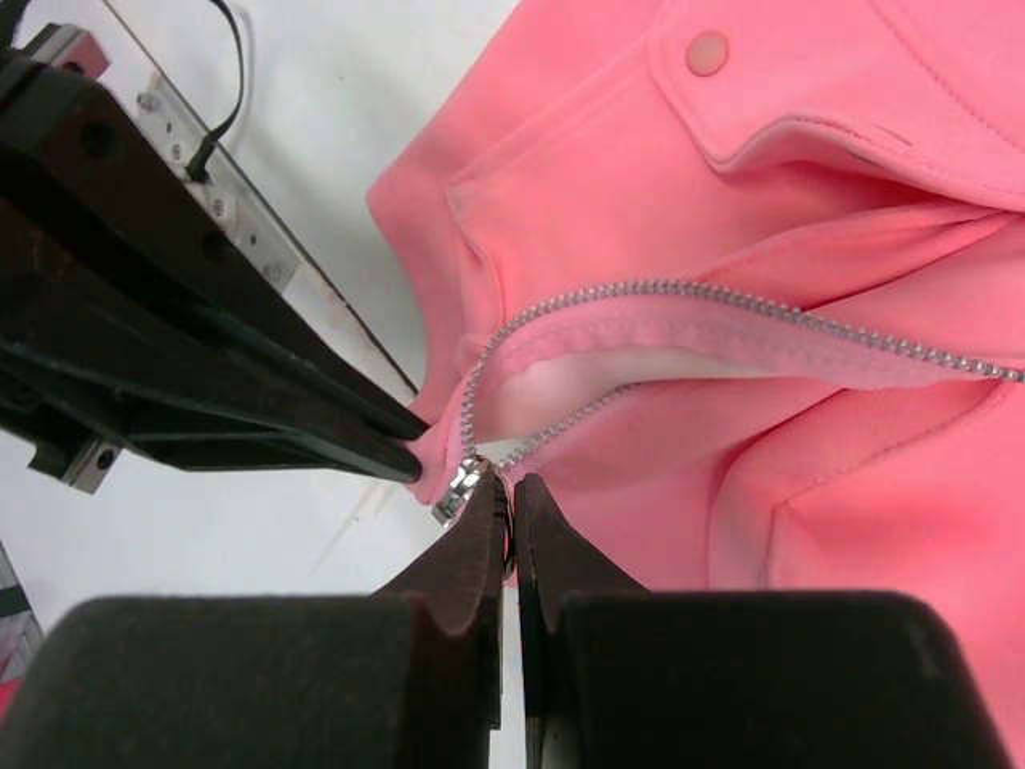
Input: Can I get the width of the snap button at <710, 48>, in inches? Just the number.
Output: 0.5
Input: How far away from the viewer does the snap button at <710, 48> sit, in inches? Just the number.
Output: 8.7
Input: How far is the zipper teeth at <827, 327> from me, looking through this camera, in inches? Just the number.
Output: 6.7
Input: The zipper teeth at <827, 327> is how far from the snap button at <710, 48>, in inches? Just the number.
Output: 4.5
